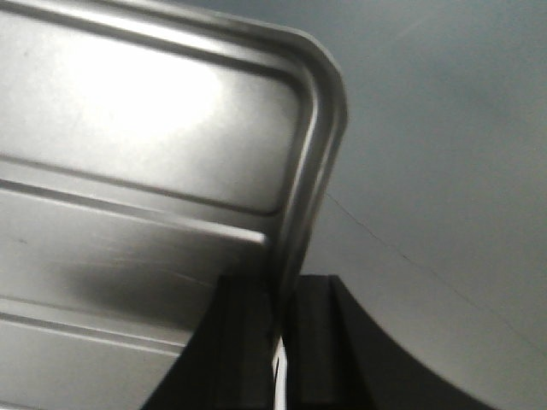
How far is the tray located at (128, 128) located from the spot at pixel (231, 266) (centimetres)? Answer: 4.3 cm.
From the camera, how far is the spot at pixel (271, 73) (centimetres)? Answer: 9.6 cm.
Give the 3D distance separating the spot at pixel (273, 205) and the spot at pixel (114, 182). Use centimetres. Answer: 4.1 cm.
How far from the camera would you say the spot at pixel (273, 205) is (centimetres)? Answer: 10.8 cm.
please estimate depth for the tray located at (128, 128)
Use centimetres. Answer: 10.3 cm.
